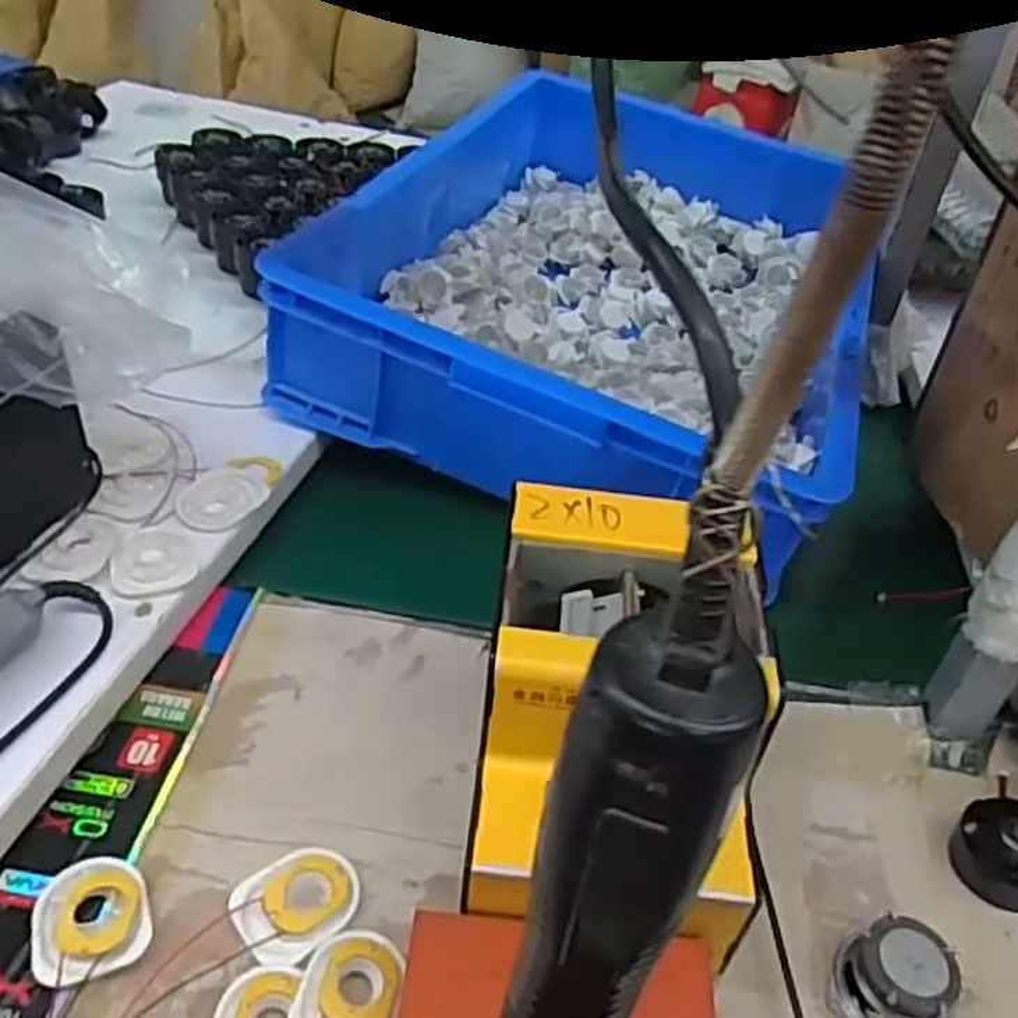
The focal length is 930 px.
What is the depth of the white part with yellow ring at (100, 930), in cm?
43.1
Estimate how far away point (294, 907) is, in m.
0.445
